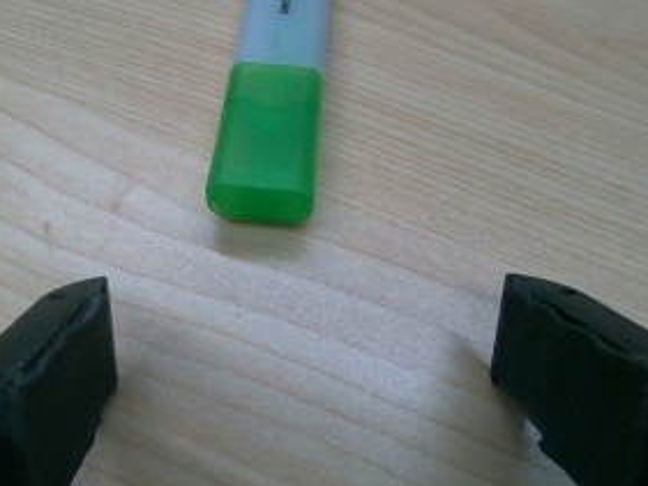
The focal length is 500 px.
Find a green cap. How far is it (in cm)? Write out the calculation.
Position in the image: (268, 141)
Edge pixels: (218, 139), (317, 146)
Apparent span = sqrt((317 - 218)^2 + (146 - 139)^2) = 99 px
Real span ≈ 2.3 cm
Depth = focal length * real span / apparent span = 500 * 2.3 / 99 = 11.6 cm
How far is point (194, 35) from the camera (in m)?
0.157
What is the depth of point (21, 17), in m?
0.161
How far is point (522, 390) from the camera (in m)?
0.082
